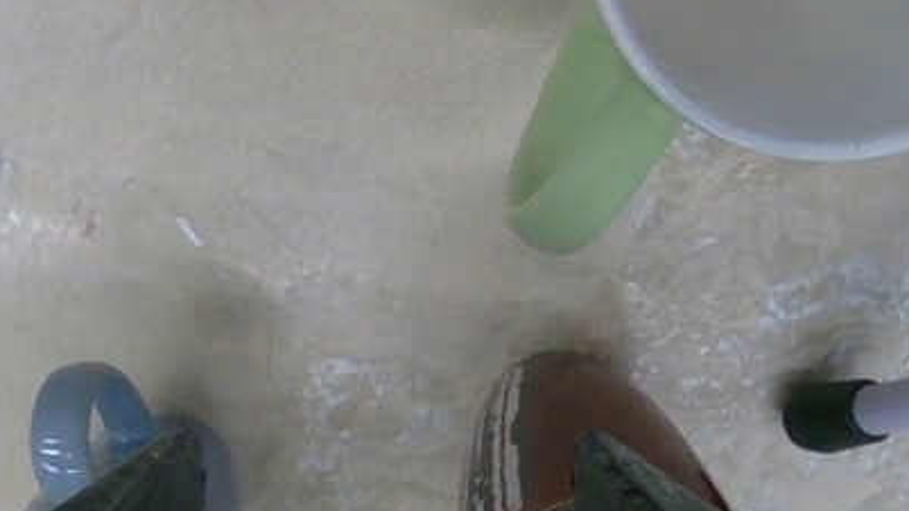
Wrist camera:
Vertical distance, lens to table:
24.5 cm.
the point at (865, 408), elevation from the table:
2.8 cm.
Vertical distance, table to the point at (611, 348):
0.0 cm.
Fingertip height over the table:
12.5 cm.
